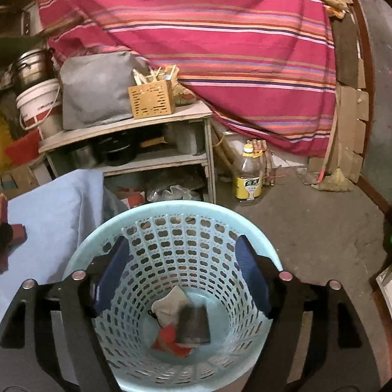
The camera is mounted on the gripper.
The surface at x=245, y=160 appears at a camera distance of 93.1 cm.
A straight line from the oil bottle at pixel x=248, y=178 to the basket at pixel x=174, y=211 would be 73.8 cm long.
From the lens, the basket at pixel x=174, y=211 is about 27.7 cm away.
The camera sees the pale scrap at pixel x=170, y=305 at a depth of 32.0 cm.
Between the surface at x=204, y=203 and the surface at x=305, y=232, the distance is 80.8 cm.
